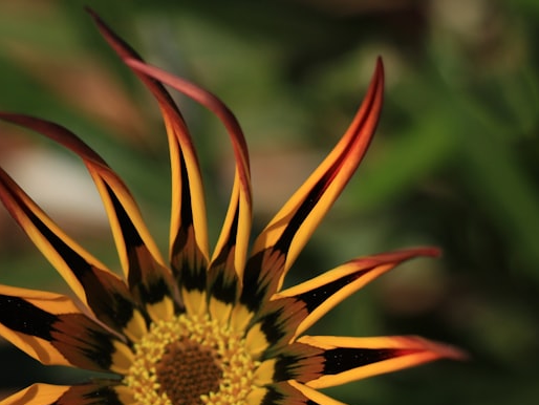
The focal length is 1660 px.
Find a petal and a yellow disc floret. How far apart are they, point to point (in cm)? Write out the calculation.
Petal: pixel (9, 313), depth ≈ 18.0 cm
Yellow disc floret: pixel (192, 376), depth ≈ 19.9 cm
Difference in the image plane ≈ 2.0 cm
Depth difference = 19.9 - 18.0 = 1.9 cm
Total distance = sqrt(difference in the image plane^2 + depth difference^2) = sqrt(2.0^2 + 1.9^2) = 2.8 cm
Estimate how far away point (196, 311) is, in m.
0.20
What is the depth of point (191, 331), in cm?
19.9
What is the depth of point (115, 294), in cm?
19.4
